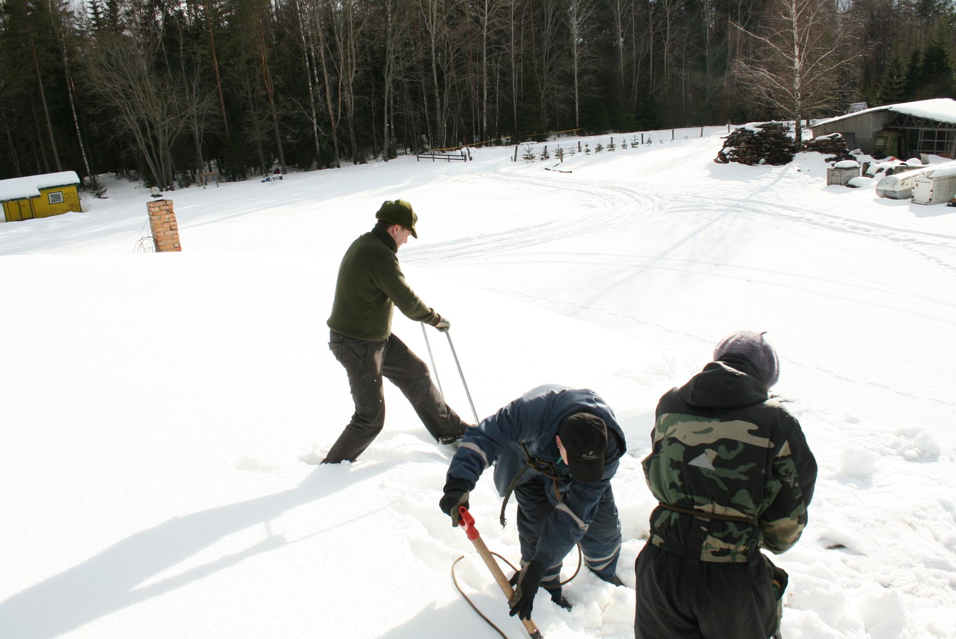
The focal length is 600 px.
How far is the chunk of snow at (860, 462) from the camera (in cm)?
398.0
